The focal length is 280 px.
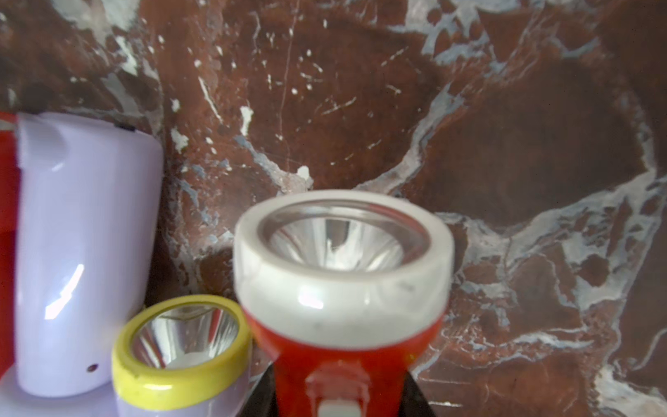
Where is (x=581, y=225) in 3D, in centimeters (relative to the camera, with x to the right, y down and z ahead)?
(10.3, 0.7, 11.5)

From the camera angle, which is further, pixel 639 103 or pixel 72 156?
pixel 639 103

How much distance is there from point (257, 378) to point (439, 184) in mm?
117

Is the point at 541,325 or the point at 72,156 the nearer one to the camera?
the point at 72,156

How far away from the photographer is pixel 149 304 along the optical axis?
12.5 cm

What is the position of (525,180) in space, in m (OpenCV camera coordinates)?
(0.077, -0.010, 0.112)

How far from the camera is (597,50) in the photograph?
0.102 meters

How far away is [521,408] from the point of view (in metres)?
0.134

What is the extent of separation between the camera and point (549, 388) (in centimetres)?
13.1

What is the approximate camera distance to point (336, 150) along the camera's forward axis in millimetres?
111

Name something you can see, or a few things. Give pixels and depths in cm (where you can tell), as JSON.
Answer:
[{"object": "counter", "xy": [504, 140], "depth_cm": 10.9}, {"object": "white-ringed red flashlight", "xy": [341, 303]}]

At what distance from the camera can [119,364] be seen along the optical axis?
0.085m

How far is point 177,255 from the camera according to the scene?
121mm

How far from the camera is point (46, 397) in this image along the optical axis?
3.71 inches

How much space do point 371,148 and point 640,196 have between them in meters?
0.110

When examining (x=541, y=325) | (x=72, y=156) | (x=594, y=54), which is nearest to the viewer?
(x=72, y=156)

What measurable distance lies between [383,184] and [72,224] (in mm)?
105

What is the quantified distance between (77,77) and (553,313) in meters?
0.218
